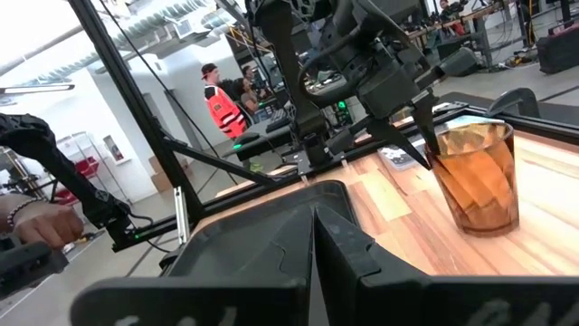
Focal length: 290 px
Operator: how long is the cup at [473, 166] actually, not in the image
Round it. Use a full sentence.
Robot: The length of the cup at [473, 166] is about 13 cm.
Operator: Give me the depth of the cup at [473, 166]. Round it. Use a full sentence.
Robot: The camera sees the cup at [473, 166] at a depth of 30 cm.
